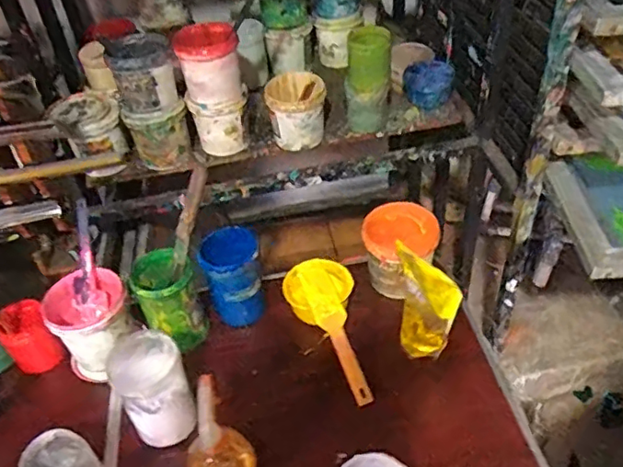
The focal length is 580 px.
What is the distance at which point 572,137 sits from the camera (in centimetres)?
97.7

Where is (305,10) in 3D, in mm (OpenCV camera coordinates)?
(-13, -522, 1359)

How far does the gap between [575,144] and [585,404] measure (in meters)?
0.932

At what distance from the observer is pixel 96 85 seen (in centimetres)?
120.0

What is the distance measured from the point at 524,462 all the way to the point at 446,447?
0.341ft

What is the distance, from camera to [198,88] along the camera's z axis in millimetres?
1146

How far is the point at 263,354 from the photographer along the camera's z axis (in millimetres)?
973

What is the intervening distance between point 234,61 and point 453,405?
746 mm

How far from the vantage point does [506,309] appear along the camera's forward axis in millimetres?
1250

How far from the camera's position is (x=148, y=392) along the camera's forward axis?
0.832 metres

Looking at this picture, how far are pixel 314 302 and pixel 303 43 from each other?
2.436ft

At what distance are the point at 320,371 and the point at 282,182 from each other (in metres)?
0.425

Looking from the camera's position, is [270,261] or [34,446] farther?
[270,261]

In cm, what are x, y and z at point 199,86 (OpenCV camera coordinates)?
(-22.1, -28.9, 114.5)

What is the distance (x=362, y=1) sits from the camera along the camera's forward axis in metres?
1.415

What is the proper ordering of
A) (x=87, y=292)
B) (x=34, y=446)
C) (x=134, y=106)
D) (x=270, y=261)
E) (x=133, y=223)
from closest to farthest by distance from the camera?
1. (x=34, y=446)
2. (x=87, y=292)
3. (x=134, y=106)
4. (x=133, y=223)
5. (x=270, y=261)

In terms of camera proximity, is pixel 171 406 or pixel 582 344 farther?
pixel 582 344

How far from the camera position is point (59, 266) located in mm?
1170

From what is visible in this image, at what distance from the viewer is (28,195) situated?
1.076m

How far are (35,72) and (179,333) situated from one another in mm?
641

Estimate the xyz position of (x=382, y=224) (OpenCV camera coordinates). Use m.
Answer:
(0.122, -0.015, 1.002)

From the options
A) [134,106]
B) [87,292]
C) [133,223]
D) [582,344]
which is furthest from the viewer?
[582,344]

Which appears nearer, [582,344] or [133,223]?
[133,223]
